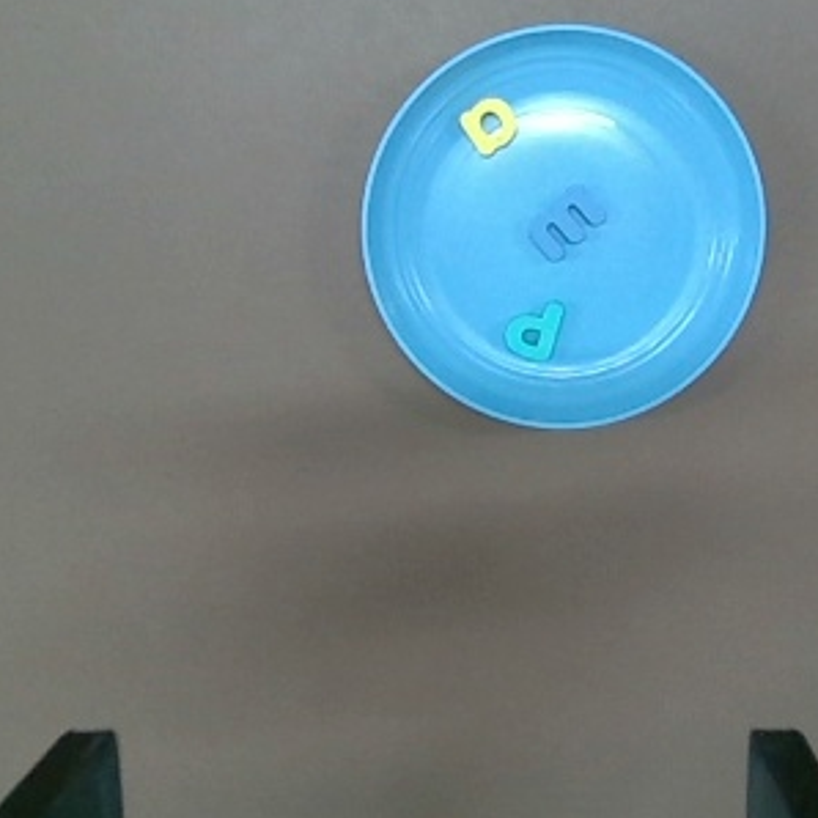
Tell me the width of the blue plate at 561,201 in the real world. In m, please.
0.196 m
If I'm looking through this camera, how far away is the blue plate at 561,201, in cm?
53.4 cm
